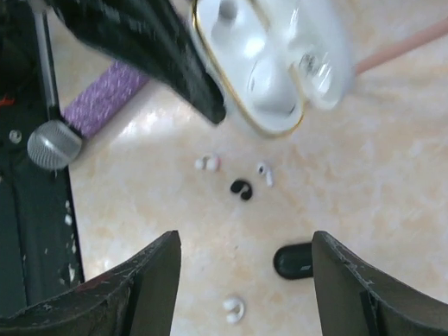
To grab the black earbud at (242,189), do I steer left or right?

Left.

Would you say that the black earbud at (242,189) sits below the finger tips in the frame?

No.

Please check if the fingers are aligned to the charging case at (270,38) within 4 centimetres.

No.

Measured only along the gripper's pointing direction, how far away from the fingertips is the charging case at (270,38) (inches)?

1.3 inches.

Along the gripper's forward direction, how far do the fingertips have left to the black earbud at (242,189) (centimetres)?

20.2 centimetres.

